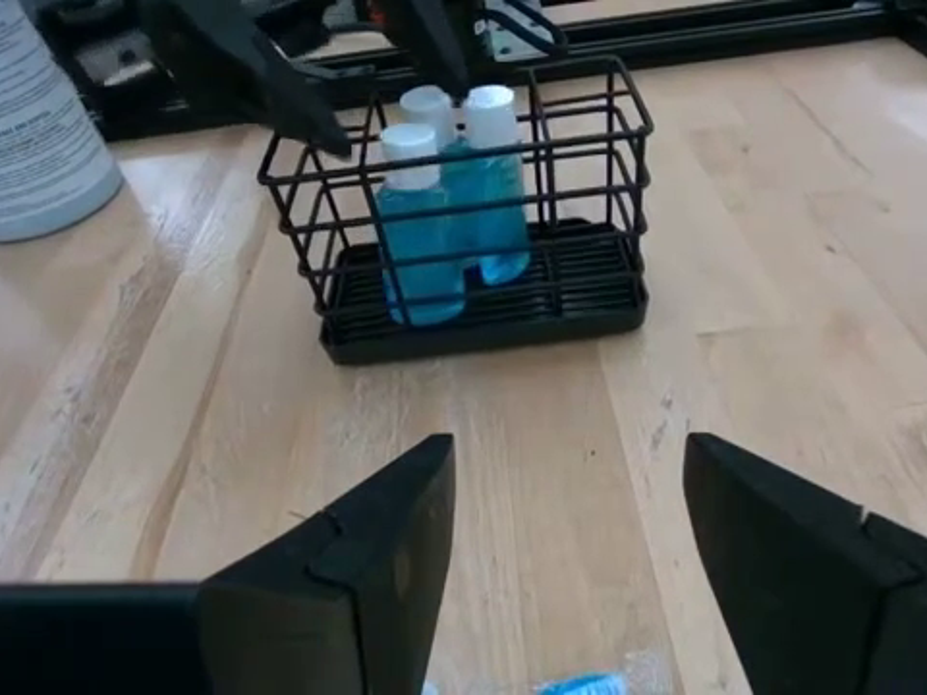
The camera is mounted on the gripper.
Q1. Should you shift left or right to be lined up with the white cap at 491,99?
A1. left

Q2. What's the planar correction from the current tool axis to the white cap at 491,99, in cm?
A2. left: 1.8, then up: 6.3

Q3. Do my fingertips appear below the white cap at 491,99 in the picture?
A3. yes

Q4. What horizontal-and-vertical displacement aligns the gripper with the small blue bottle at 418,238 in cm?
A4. left: 4.9, then up: 0.9

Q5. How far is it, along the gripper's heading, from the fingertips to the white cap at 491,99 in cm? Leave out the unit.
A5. 18.4

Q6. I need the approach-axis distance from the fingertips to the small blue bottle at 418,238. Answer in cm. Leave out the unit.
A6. 16.2

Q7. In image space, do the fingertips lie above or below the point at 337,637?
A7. above

